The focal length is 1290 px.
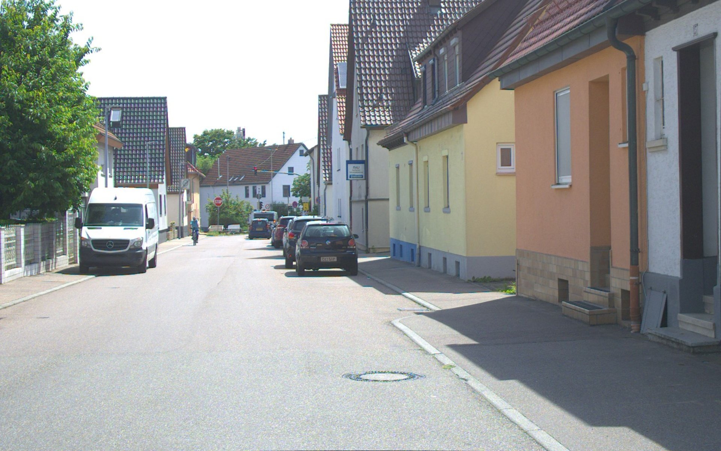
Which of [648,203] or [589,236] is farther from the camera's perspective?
[589,236]

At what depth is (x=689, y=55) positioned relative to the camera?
45.4ft

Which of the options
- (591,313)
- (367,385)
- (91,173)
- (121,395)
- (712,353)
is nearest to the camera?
(121,395)

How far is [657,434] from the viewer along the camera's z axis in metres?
8.83

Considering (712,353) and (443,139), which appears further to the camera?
(443,139)

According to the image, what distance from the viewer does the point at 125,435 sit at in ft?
29.3

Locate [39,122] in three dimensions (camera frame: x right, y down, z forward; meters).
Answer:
(-9.06, -2.78, 36.59)

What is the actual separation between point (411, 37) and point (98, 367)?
41947mm

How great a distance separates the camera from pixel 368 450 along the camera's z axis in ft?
27.7

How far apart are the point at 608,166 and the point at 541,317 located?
2341 millimetres

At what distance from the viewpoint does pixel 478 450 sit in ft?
27.4

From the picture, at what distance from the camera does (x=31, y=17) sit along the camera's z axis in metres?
38.2

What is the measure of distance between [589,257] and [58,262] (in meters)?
23.9

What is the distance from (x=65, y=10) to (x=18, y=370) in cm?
2829

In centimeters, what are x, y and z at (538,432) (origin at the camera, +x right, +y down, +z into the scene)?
(128, 149, 913)

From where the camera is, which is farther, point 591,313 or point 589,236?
point 589,236

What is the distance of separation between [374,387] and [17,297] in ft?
52.6

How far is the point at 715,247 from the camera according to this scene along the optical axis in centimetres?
1385

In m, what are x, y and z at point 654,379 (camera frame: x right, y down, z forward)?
(2.61, 1.39, 11.33)

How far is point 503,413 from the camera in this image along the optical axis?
1001 centimetres

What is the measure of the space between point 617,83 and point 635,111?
1.70m

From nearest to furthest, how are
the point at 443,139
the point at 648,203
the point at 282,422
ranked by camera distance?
the point at 282,422 < the point at 648,203 < the point at 443,139

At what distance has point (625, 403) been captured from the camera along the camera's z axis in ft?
33.6
